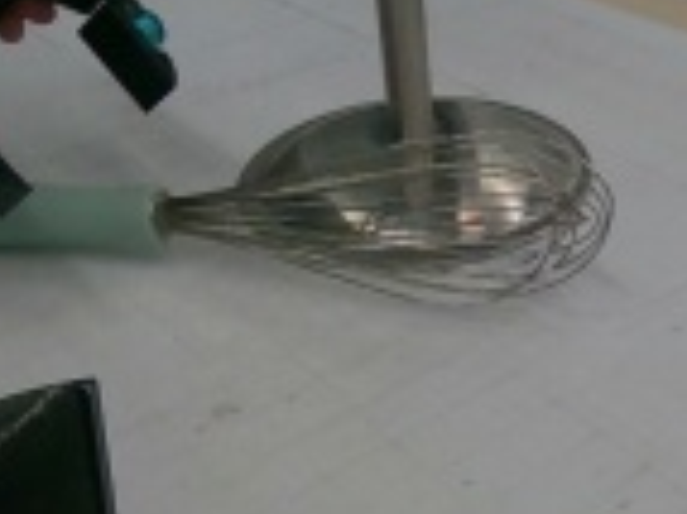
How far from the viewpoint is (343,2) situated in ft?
2.094

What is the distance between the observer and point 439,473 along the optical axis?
29.3 centimetres

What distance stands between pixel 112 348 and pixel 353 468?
107 mm

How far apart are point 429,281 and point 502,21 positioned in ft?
0.860

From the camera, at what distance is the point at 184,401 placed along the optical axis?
0.337 m

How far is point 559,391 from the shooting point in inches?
12.45

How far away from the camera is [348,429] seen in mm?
314

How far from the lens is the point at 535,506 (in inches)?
10.90

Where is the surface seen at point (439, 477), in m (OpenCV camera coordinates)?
(0.028, 0.063, 0.292)

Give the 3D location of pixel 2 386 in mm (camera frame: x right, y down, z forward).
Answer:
(-108, 43, 355)

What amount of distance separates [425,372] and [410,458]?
0.041m

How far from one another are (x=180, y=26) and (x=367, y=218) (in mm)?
267

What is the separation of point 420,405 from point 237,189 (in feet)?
0.476

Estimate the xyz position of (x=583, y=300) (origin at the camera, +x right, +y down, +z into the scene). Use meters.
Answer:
(0.084, 0.015, 0.356)

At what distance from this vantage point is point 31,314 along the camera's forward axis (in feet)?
1.281

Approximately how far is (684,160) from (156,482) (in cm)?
26.0

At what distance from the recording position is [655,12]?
581 mm

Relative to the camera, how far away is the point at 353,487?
0.293 m
